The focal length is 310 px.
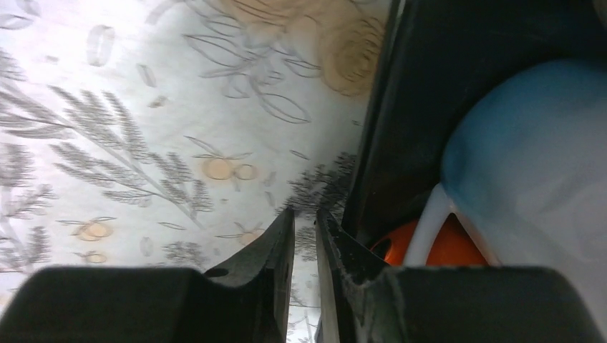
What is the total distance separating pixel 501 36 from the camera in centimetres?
10.8

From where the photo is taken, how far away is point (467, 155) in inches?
4.76

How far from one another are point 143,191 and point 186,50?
6.1cm

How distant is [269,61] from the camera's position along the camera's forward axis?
10.0 centimetres

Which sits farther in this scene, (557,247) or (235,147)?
(235,147)

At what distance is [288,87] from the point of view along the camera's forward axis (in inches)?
4.24

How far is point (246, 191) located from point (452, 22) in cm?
10.0

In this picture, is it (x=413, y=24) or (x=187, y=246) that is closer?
(x=413, y=24)

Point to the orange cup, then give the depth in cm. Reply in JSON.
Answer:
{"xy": [455, 246], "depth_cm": 12.9}

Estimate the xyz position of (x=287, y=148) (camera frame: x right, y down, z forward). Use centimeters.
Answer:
(-0.8, -1.0, 12.5)

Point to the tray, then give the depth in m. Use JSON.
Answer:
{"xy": [401, 107], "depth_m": 0.118}

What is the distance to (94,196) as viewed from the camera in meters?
0.120

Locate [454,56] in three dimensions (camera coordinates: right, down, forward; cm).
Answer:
(5.3, -4.2, 10.9)

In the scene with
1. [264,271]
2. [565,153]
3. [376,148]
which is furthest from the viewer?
[376,148]

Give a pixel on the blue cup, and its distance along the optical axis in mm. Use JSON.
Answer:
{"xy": [530, 179], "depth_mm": 100}

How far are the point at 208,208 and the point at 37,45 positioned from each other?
0.079 meters

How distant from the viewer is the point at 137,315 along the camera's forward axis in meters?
0.030

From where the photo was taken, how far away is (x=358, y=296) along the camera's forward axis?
0.144ft

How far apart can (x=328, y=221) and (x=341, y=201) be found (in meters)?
0.036

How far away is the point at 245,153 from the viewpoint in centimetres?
12.2
